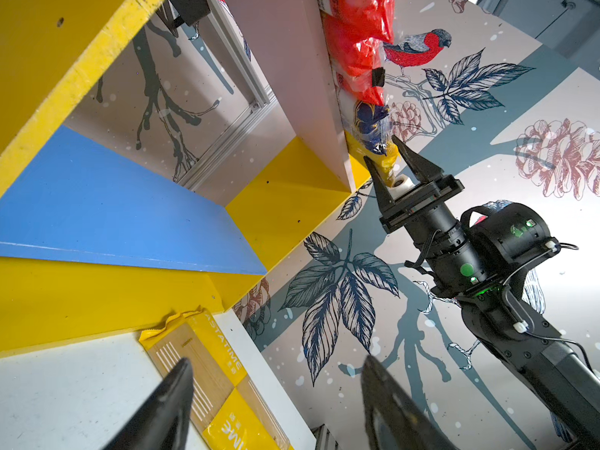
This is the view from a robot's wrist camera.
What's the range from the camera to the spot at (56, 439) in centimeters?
~22.2 centimeters

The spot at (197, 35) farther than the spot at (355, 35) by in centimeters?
~32.9 centimeters

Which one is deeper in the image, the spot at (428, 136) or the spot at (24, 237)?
the spot at (428, 136)

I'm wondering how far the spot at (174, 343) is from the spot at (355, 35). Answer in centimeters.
~42.3 centimeters

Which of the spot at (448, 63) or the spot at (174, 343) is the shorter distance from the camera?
the spot at (174, 343)

